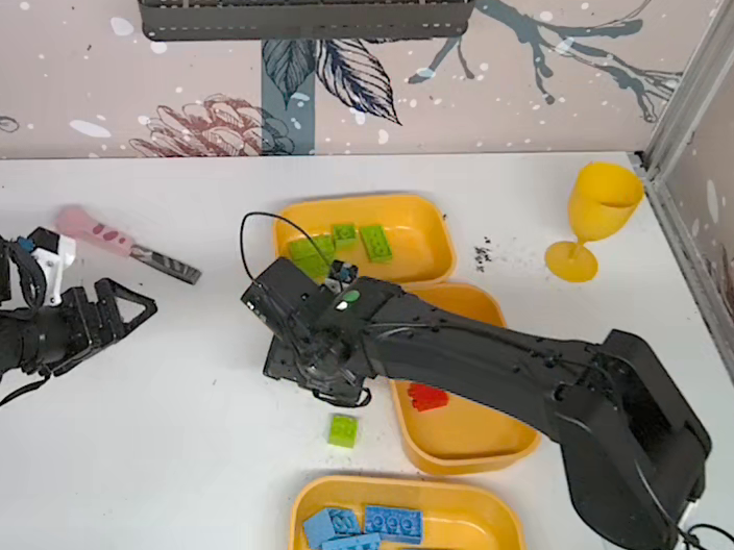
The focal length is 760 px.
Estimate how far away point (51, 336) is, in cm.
74.9
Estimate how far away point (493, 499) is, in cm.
82.3
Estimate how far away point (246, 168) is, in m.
1.283
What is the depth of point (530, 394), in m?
0.539
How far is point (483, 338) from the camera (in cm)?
58.5
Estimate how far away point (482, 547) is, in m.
0.846
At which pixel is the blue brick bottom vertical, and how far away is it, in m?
(343, 547), 0.823 m
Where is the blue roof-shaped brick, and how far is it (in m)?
(322, 525), 0.831 m
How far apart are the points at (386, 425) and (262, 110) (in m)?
0.545
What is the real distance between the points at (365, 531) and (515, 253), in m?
0.497
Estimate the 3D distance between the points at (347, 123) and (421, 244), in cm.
24.7
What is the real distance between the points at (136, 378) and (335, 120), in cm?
53.7
